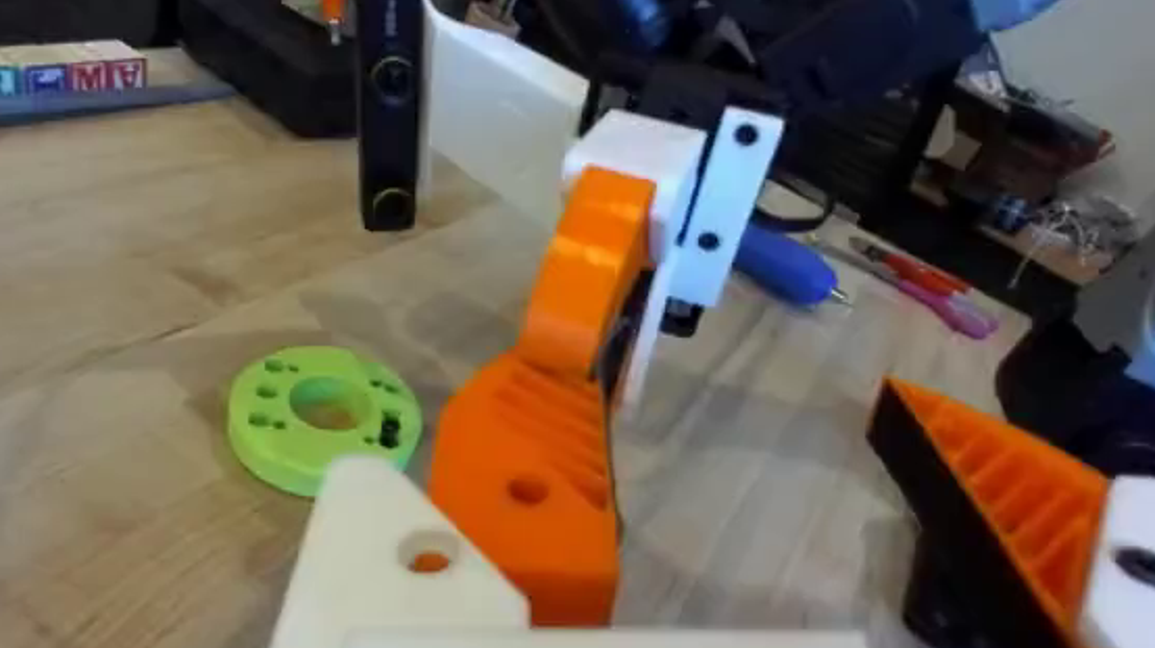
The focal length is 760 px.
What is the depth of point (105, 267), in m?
0.42
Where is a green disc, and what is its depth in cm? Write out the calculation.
Location: (320, 407)
Opposite edges: (232, 443), (410, 389)
Size in the image = sqrt((410 - 232)^2 + (443 - 389)^2) = 186 px
Actual size ≈ 9.0 cm
Distance from the camera = focal length * actual size / size in the image = 760 * 9.0 / 186 = 36.8 cm
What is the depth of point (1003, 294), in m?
1.82
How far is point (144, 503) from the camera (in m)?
0.31
